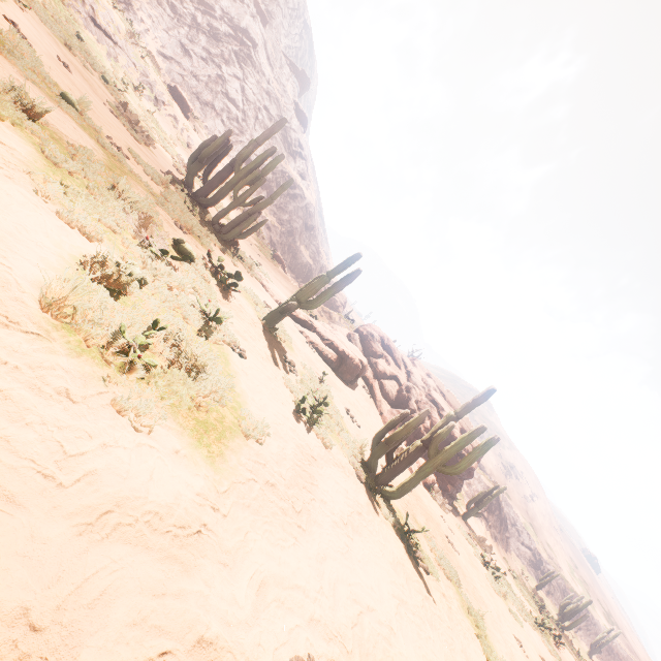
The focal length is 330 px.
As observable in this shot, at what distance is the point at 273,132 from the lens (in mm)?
15320

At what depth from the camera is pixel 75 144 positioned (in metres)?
6.21

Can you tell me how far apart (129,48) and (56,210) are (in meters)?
25.4

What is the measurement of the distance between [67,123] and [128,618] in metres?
8.34

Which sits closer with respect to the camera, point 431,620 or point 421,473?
point 431,620

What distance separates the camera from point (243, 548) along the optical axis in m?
2.93

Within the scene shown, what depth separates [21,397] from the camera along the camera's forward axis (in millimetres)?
2111

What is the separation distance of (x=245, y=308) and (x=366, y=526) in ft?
19.9

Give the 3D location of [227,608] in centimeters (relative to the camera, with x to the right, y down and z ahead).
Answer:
(-74, 201, 238)

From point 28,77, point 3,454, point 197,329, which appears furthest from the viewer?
point 28,77

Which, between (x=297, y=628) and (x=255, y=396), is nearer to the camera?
(x=297, y=628)

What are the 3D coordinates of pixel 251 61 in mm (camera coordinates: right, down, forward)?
(-10735, -36556, 44906)

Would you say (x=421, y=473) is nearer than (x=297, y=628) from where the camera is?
No

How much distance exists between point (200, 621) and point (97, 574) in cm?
76

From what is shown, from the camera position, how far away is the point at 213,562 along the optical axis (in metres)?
2.53

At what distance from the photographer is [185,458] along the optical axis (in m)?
3.06

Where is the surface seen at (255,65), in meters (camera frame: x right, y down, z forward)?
(-10.35, -36.62, 45.69)

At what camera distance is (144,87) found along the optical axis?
21.0m

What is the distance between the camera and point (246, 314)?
880 cm

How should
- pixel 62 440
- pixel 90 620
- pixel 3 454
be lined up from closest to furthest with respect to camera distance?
pixel 90 620
pixel 3 454
pixel 62 440

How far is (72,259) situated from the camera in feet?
12.1

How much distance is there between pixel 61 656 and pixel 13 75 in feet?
28.4

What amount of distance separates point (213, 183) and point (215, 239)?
5.10 metres
